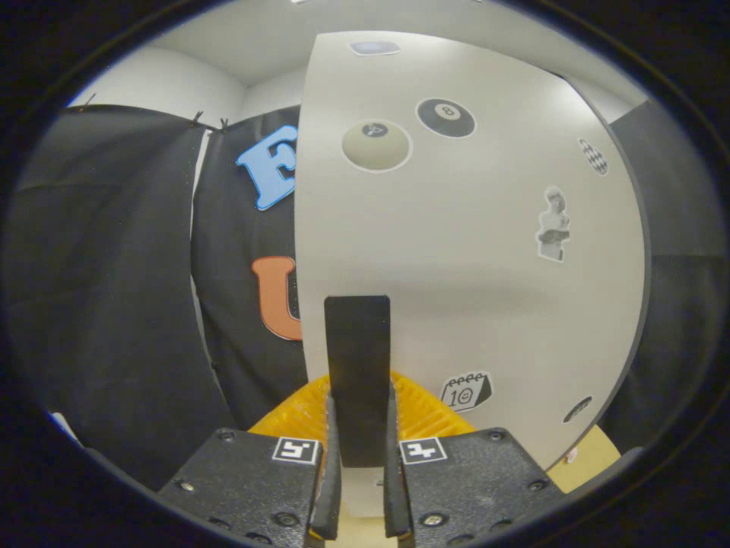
Say whether the white shoe cabinet door near (473, 275) is located less than 0.07 meters from the camera that shot this.
Options: No | Yes

No

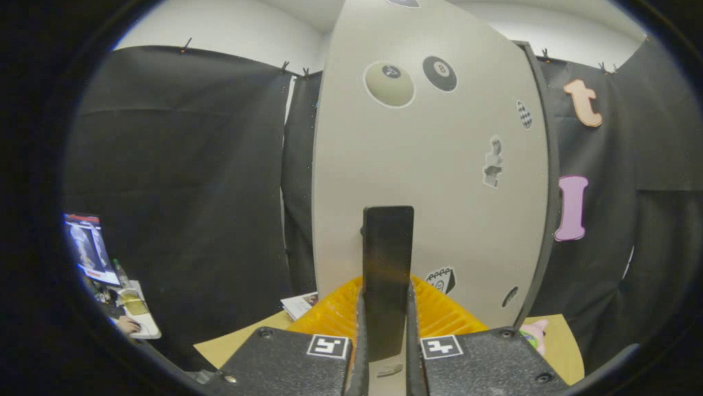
Say whether point (278, 75) is located less than 0.5 meters from the camera that shot this.
Options: Yes | No

No

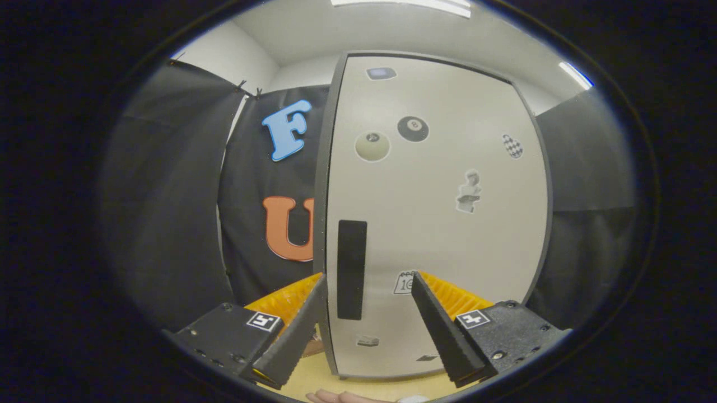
Say whether the door near (437, 224) is located less than 0.1 meters from the camera that shot this.
Options: Yes | No

No

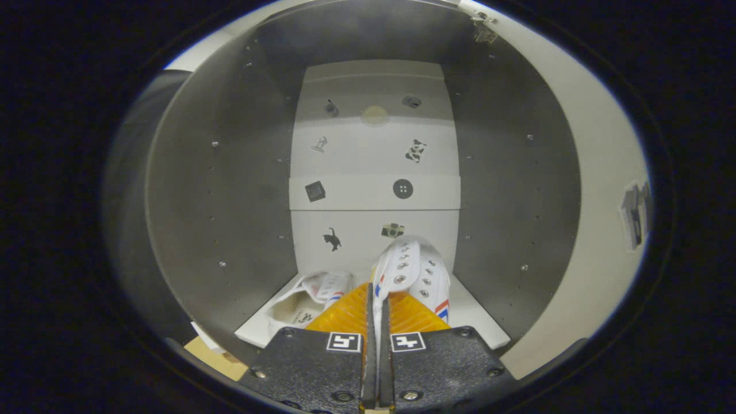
Say whether the shoe cabinet near (230, 190) is located less than 0.09 meters from the camera that shot this.
Options: Yes | No

No

